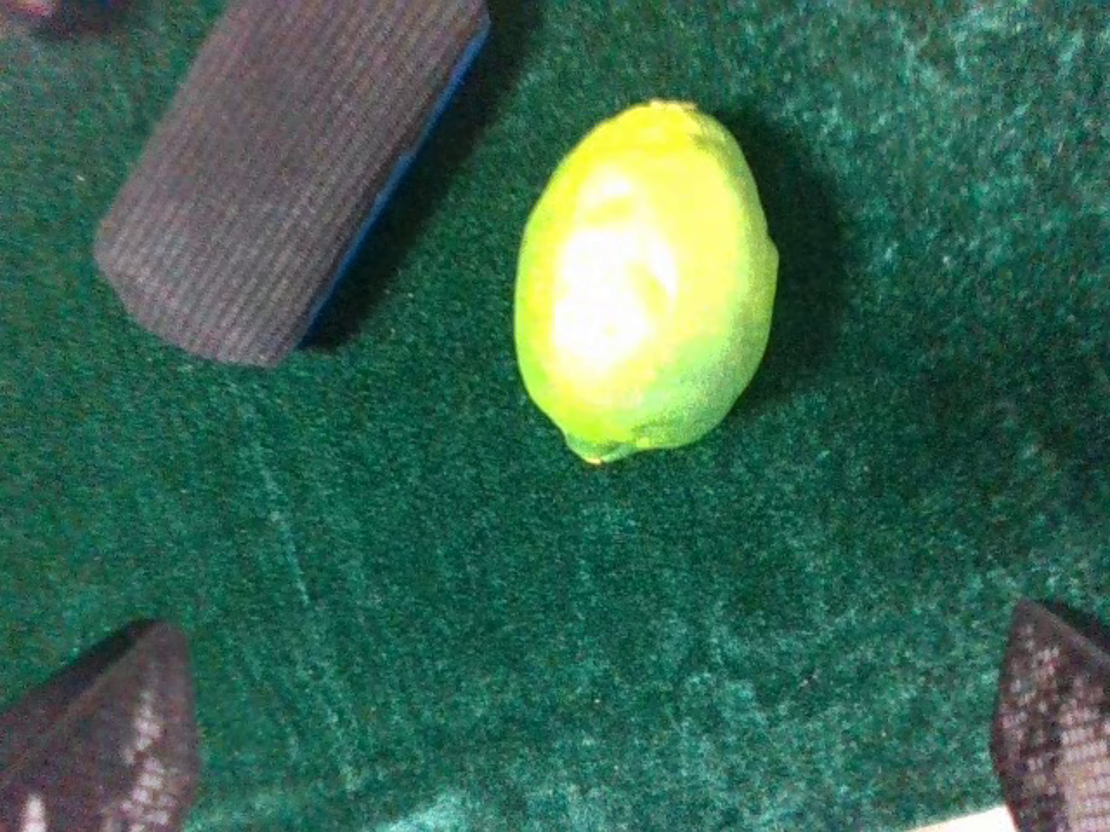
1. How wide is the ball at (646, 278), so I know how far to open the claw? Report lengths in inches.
2.4 inches.
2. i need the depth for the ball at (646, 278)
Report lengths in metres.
0.232 metres.
